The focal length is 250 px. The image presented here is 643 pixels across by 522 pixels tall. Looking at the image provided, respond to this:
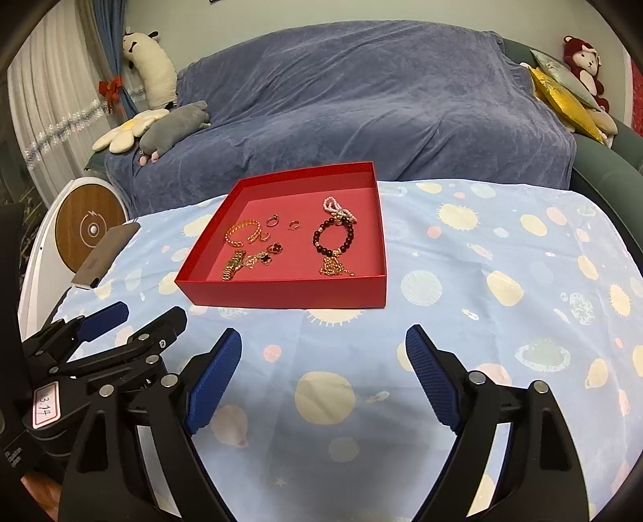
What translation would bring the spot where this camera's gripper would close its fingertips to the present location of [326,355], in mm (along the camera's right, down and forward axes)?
(3, 52, 90)

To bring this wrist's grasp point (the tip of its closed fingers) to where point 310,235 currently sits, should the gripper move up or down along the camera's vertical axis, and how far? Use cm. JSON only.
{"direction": "up", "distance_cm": 7.2}

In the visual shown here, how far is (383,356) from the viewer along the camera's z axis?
0.209 metres

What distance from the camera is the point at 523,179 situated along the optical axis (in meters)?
0.664

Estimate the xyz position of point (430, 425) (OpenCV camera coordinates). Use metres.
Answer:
(0.088, 0.134, 0.155)

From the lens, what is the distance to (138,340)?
99 millimetres

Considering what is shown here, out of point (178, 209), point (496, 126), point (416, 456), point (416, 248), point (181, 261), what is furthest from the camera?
point (496, 126)

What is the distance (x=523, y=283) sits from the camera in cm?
22.0

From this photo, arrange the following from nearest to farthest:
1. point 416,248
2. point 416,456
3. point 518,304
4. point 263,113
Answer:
point 416,456
point 518,304
point 416,248
point 263,113

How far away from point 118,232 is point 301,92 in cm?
97.2

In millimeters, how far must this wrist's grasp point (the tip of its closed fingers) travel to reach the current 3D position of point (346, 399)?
102

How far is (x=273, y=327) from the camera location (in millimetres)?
251

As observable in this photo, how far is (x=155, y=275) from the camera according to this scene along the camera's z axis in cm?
34.6

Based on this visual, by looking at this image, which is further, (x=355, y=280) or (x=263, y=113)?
(x=263, y=113)

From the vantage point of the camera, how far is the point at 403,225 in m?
0.322

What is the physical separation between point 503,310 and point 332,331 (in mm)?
184

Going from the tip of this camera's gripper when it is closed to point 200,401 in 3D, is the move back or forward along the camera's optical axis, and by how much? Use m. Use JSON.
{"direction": "back", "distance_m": 0.063}

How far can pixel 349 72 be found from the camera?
907 millimetres

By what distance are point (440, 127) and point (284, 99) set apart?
736 millimetres

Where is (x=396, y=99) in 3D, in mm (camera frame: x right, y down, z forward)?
(310, -673, 842)

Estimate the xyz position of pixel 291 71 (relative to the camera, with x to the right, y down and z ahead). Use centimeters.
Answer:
(-14.5, -92.4, 94.4)

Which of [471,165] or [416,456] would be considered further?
[471,165]

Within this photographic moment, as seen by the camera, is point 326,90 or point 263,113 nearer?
point 326,90

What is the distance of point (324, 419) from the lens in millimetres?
176

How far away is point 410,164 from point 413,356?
78.8 centimetres

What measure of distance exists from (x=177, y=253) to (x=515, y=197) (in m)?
0.601

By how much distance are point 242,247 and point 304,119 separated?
682mm
